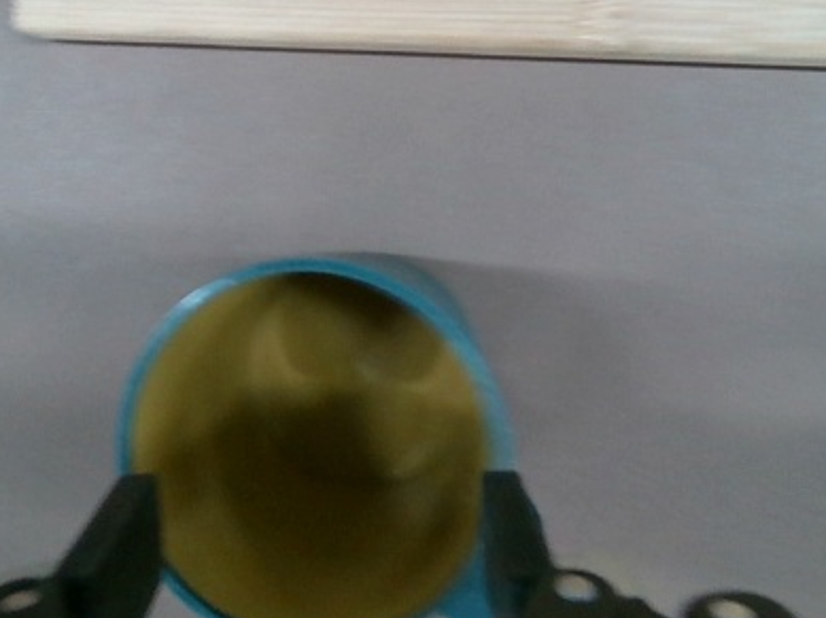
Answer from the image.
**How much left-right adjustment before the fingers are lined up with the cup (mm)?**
Left by 5 mm

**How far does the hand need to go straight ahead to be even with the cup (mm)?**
83 mm

